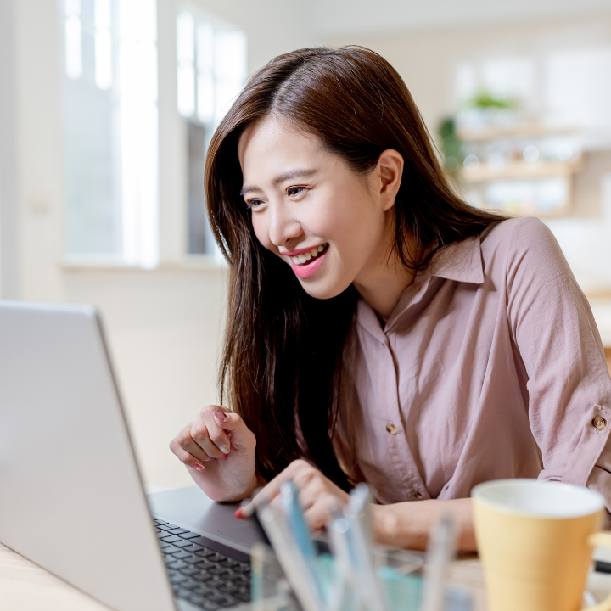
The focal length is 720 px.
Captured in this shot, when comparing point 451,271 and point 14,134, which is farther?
point 14,134

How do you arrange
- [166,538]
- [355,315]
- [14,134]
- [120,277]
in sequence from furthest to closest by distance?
[120,277] > [14,134] > [355,315] > [166,538]

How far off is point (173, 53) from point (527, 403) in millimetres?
3272

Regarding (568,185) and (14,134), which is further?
(568,185)

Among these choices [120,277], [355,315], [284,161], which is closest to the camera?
[284,161]

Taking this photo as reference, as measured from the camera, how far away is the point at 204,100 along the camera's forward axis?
14.1 ft

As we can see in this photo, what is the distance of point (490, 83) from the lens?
17.4 ft

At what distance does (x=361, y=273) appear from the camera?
118 cm

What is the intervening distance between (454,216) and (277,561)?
2.67 feet

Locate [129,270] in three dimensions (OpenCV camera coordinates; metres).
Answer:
(-0.82, -0.16, 3.37)

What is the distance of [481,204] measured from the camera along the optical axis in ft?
17.5

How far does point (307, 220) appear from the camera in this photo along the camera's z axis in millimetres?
1033

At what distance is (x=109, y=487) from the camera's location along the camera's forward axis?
52 cm

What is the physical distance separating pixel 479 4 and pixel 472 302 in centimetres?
454

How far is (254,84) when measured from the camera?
3.57 ft

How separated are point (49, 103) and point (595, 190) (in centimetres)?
381

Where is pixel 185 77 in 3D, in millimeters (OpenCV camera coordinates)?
(-687, -1303, 4137)

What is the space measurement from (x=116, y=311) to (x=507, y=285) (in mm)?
2552

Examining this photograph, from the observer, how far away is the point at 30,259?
2.85 m

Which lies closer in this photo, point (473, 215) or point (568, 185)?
point (473, 215)

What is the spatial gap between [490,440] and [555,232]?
4276mm

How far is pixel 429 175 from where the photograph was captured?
1.13 metres

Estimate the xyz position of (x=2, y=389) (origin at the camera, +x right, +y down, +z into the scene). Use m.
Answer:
(-0.27, 0.07, 0.64)
